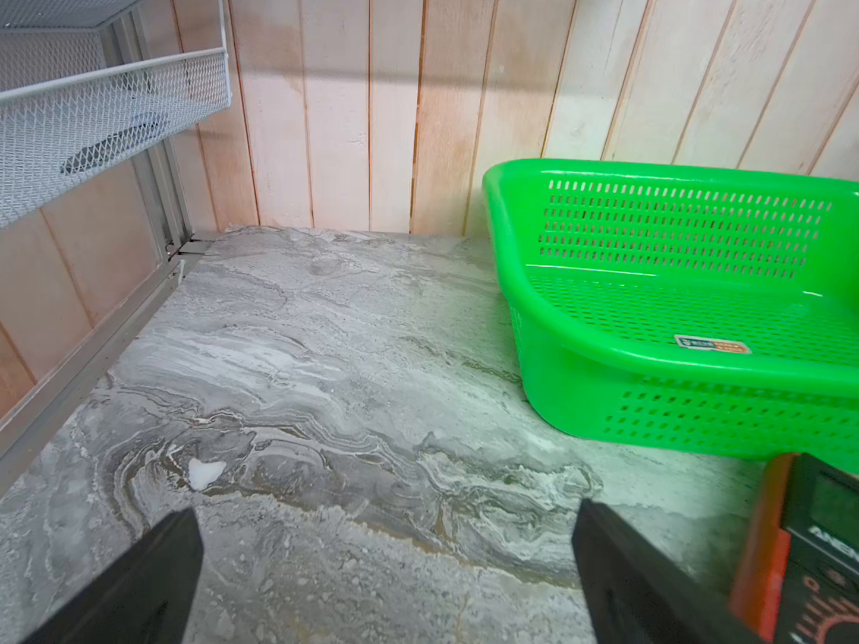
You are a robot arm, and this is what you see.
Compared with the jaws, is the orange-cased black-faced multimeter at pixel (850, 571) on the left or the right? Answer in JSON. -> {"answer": "right"}
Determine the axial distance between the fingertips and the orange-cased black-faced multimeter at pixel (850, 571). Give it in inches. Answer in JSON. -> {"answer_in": 1.4}
